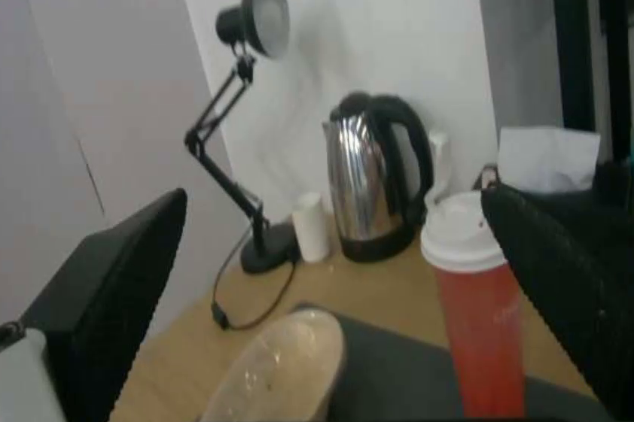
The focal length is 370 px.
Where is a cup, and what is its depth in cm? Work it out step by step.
Position in the image: (309, 215)
Endpoints: (295, 231), (326, 224)
Span in the image = √((326 - 295)² + (231 - 224)²) = 32 px
Real span ≈ 6.7 cm
Distance = focal length · real span / span in the image = 370 · 6.7 / 32 = 77.5 cm
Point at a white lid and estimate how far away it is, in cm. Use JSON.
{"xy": [459, 243], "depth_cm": 31.9}
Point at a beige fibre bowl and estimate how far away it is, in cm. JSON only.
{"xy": [281, 381], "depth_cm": 49.2}
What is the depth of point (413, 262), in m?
0.67
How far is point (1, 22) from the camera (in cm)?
94.7
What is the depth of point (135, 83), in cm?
109.5
